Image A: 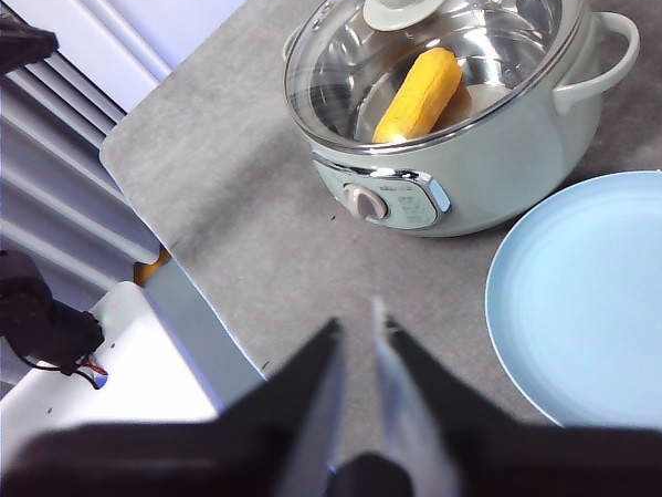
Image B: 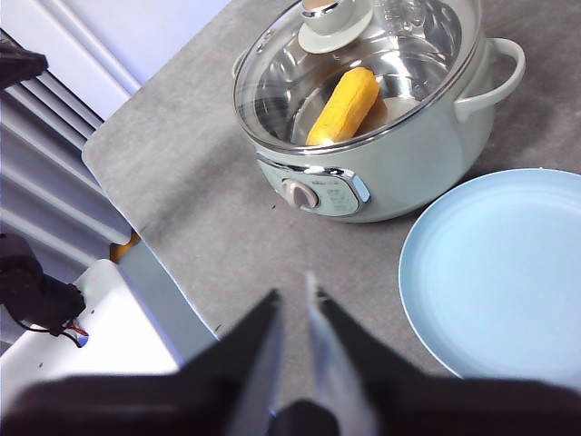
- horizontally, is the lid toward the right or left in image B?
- right
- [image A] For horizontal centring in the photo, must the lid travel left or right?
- left
